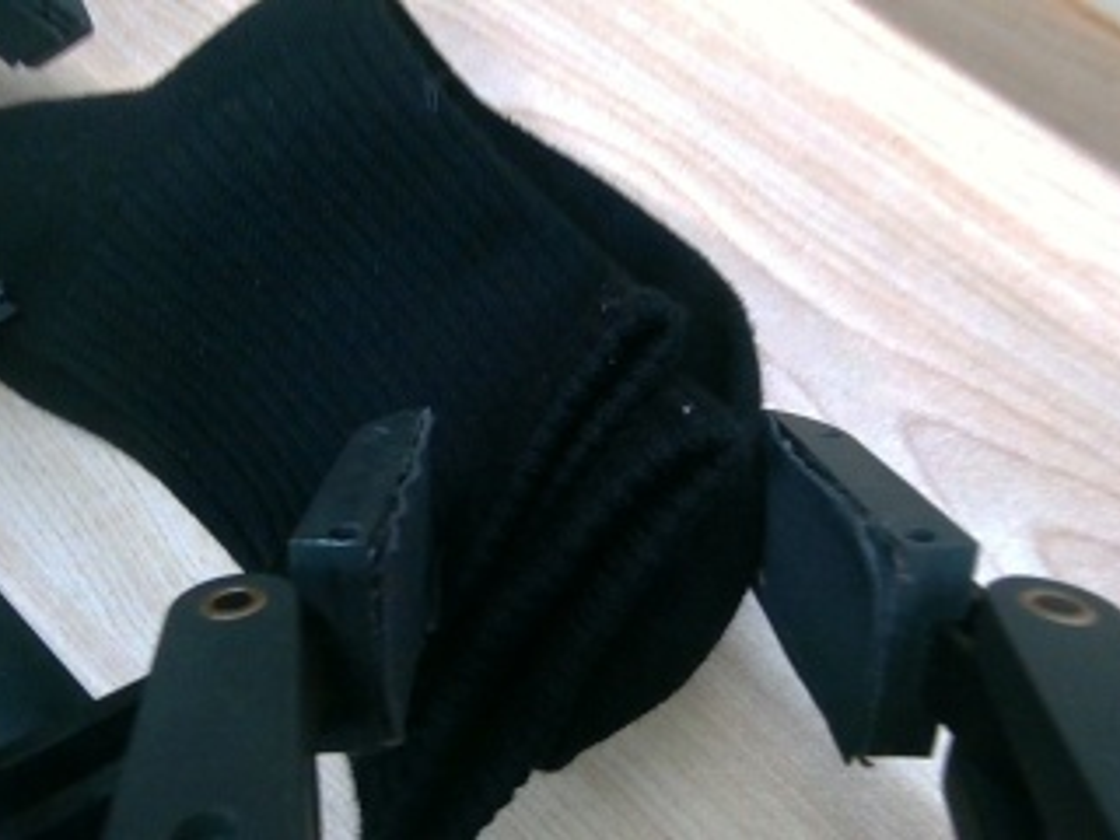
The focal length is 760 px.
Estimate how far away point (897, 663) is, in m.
0.07
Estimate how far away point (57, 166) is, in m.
0.11
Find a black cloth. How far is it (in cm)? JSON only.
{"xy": [299, 253], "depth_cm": 10.8}
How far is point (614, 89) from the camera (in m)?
0.15
